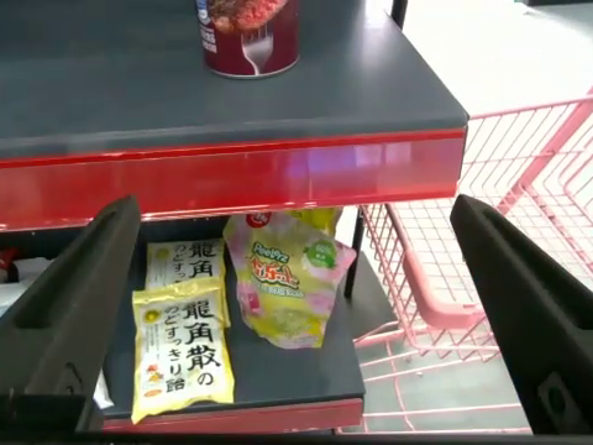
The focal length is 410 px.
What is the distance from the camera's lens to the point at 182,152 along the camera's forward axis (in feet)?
0.77

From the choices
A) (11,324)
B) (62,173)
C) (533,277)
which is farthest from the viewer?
(62,173)

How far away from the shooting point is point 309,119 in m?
0.24

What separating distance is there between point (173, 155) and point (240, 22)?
0.317 ft

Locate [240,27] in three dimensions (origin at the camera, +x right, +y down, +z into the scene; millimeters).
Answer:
(-37, -125, 256)

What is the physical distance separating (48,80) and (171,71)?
8.5 centimetres

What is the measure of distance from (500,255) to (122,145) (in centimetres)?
20.4

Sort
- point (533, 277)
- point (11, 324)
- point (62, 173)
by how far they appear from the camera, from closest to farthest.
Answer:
1. point (11, 324)
2. point (533, 277)
3. point (62, 173)

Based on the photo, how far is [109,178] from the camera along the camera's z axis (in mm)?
235

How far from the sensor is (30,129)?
0.754 feet

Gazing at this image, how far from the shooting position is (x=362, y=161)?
0.25 meters

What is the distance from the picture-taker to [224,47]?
0.27 m

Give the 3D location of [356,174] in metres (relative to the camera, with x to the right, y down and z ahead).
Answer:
(0.036, -0.030, 0.255)

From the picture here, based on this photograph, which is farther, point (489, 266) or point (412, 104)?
point (412, 104)

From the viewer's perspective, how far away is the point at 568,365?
3.09 inches

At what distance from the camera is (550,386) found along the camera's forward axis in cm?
8.4

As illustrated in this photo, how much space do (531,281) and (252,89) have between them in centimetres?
21.7

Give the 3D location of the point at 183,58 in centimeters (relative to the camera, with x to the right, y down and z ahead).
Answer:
(-8.4, -12.1, 29.3)

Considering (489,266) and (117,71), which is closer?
(489,266)

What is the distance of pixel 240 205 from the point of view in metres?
0.25

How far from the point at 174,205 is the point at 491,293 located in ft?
0.63
